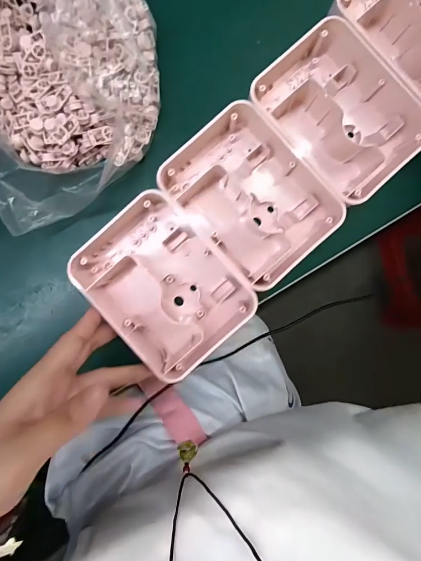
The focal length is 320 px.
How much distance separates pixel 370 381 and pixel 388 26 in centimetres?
74.3

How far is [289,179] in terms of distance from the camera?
0.28 metres

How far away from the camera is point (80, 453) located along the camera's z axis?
41.4cm

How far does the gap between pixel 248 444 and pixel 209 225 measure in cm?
19.6

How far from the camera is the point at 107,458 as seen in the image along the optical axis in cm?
37.6

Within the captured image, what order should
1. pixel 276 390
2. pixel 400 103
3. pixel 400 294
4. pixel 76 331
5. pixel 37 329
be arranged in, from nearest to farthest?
1. pixel 76 331
2. pixel 400 103
3. pixel 37 329
4. pixel 276 390
5. pixel 400 294

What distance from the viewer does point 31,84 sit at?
24.7cm

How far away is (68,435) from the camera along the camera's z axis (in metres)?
0.18

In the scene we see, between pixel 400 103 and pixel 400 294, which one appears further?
pixel 400 294

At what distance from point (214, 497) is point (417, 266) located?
0.82 metres

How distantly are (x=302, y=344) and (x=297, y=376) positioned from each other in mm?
84

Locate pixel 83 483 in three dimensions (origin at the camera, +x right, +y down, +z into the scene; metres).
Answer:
(-0.141, 0.222, 0.376)

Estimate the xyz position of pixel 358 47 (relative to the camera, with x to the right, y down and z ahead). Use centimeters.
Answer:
(12.0, -18.8, 24.5)

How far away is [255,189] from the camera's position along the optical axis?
0.28 metres

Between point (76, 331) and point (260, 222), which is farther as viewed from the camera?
point (260, 222)

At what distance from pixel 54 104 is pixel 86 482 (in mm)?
385

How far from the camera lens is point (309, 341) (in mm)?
872

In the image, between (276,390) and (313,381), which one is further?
(313,381)

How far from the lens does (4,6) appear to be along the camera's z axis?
0.26 m

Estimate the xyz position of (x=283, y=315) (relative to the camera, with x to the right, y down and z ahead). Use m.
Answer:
(0.202, 0.094, 0.906)

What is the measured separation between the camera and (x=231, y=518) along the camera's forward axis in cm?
22.3

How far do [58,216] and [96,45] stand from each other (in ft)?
0.47

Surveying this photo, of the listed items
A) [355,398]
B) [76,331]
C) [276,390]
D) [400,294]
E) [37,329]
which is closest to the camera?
[76,331]
